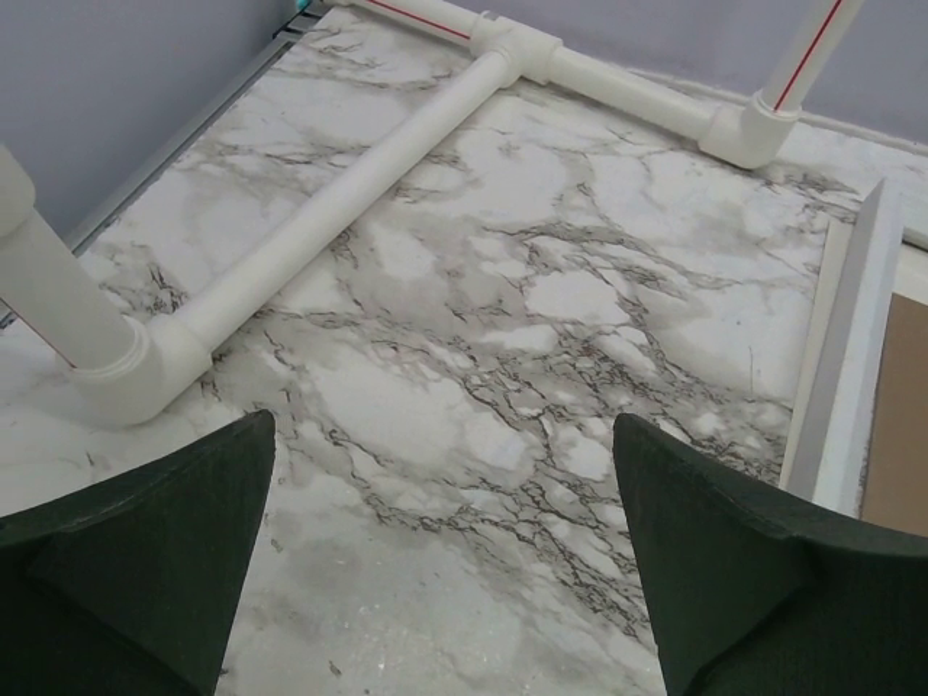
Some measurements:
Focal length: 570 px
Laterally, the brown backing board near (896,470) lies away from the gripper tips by 221 millimetres to the right.
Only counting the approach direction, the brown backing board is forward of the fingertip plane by 54 millimetres.
